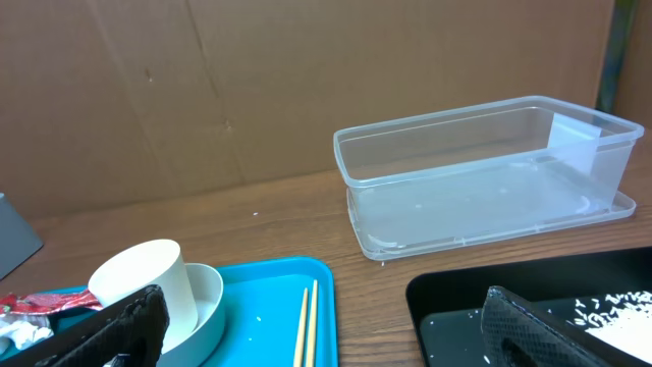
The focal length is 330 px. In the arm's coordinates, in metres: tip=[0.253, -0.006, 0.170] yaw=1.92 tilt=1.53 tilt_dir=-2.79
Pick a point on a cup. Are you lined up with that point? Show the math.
Cup: pixel (148, 264)
Where the gripper would land if lowered straight down: below the picture
Offset right in the picture ≈ -0.174 m
Offset up in the picture ≈ 0.157 m
Picture right, in the arm's axes = (cos(yaw), sin(yaw)) = (cos(1.92), sin(1.92)) = (-0.342, 0.940)
Picture up, in the arm's axes = (-sin(yaw), cos(yaw)) = (-0.940, -0.342)
Move = offset right · picture right + offset up · picture up = -0.174 · (-0.342, 0.940) + 0.157 · (-0.940, -0.342) = (-0.088, -0.217) m
Goal = tip + move = (0.253, -0.006) + (-0.088, -0.217) = (0.165, -0.223) m
Distance to move = √((-0.088)² + (-0.217)²) = 0.234 m
Lined up (within 0.02 m)? 0.234 ≥ 0.02, so no
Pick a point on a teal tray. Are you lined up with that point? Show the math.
Teal tray: pixel (266, 284)
Where the gripper would land if lowered straight down: below the picture
Offset right in the picture ≈ -0.098 m
Offset up in the picture ≈ 0.211 m
Picture right, in the arm's axes = (cos(yaw), sin(yaw)) = (cos(1.92), sin(1.92)) = (-0.342, 0.940)
Picture up, in the arm's axes = (-sin(yaw), cos(yaw)) = (-0.940, -0.342)
Move = offset right · picture right + offset up · picture up = -0.098 · (-0.342, 0.940) + 0.211 · (-0.940, -0.342) = (-0.165, -0.164) m
Goal = tip + move = (0.253, -0.006) + (-0.165, -0.164) = (0.088, -0.170) m
Distance to move = √((-0.165)² + (-0.164)²) = 0.233 m
Lined up (within 0.02 m)? 0.233 ≥ 0.02, so no
